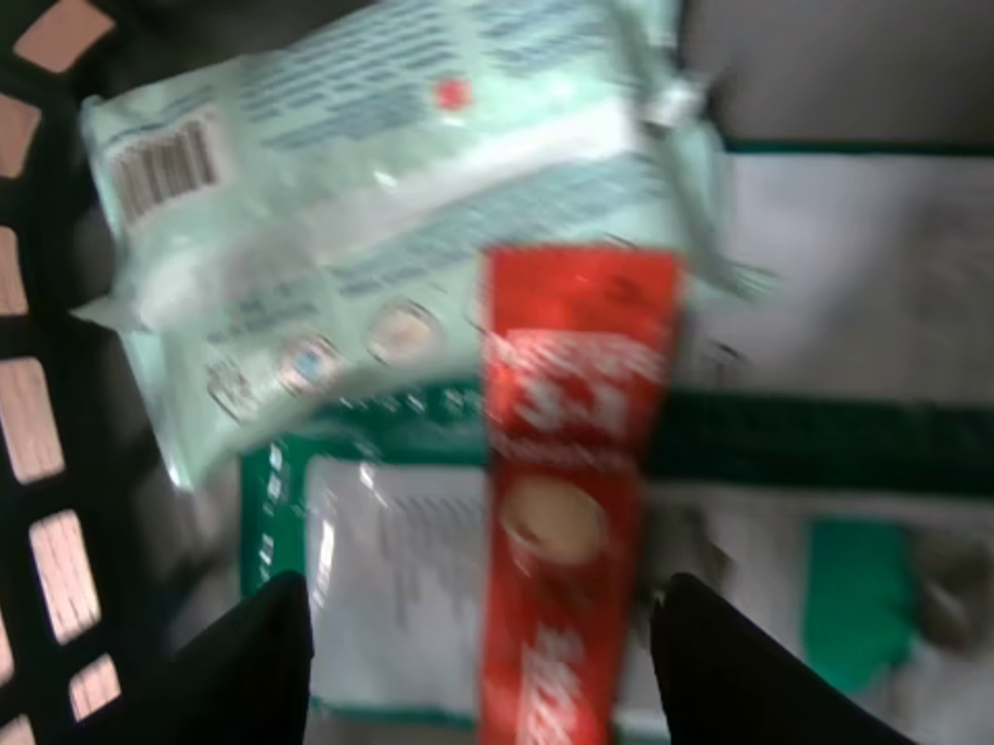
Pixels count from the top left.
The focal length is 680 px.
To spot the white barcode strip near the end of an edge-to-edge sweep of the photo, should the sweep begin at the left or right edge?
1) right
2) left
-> 1)
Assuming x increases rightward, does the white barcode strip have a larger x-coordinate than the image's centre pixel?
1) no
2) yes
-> 1)
